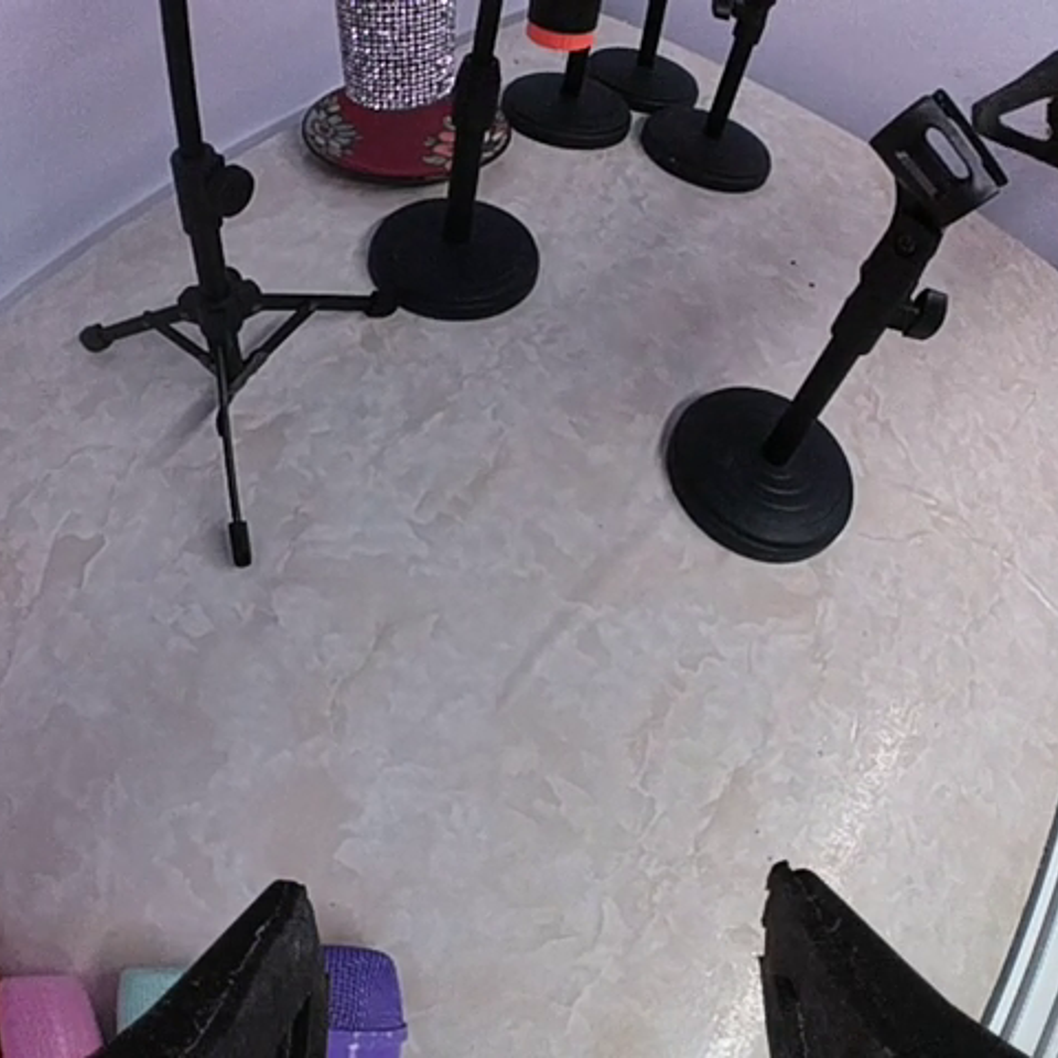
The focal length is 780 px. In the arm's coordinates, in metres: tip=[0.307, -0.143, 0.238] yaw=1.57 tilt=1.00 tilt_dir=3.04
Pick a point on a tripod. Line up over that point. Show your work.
Tripod: pixel (214, 188)
Where the gripper would land: (464, 941)
Error right in the image ~ -0.116 m
Error up in the image ~ 0.257 m
Image right, in the arm's axes = (cos(yaw), sin(yaw)) = (cos(1.57), sin(1.57)) = (0.001, 1.000)
Image up, in the arm's axes = (-sin(yaw), cos(yaw)) = (-1.000, 0.001)
Move = error right * image right + error up * image up = -0.116 * (0.001, 1.000) + 0.257 * (-1.000, 0.001) = (-0.257, -0.116) m
Goal = tip + move = (0.307, -0.143) + (-0.257, -0.116) = (0.050, -0.259) m
Length of the move = sqrt((-0.257)**2 + (-0.116)**2) = 0.282 m
Already lined up (within 0.02 m)? 0.282 >= 0.02, so no
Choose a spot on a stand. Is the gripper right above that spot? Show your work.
Stand: pixel (759, 472)
Where the gripper would land: (464, 941)
Error right in the image ~ 0.155 m
Error up in the image ~ 0.232 m
Image right, in the arm's axes = (cos(yaw), sin(yaw)) = (cos(1.57), sin(1.57)) = (0.001, 1.000)
Image up, in the arm's axes = (-sin(yaw), cos(yaw)) = (-1.000, 0.001)
Move = error right * image right + error up * image up = 0.155 * (0.001, 1.000) + 0.232 * (-1.000, 0.001) = (-0.232, 0.155) m
Goal = tip + move = (0.307, -0.143) + (-0.232, 0.155) = (0.075, 0.012) m
Length of the move = sqrt((-0.232)**2 + 0.155**2) = 0.279 m
Lined up (within 0.02 m)? 0.279 >= 0.02, so no
